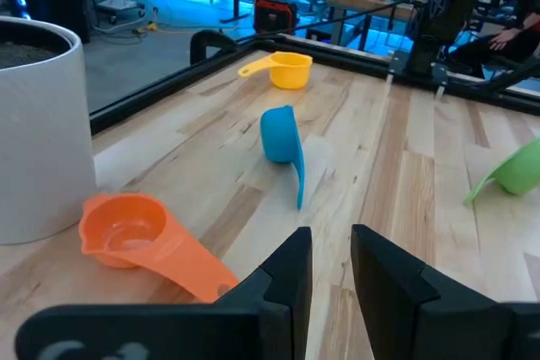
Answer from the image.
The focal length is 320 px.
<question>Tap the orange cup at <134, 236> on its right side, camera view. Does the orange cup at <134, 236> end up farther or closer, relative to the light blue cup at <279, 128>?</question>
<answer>farther</answer>
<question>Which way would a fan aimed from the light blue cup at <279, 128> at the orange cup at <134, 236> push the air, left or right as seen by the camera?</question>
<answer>left</answer>
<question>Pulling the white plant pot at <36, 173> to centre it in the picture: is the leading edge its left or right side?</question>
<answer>right</answer>
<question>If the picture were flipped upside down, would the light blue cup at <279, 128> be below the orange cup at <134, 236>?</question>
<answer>yes</answer>
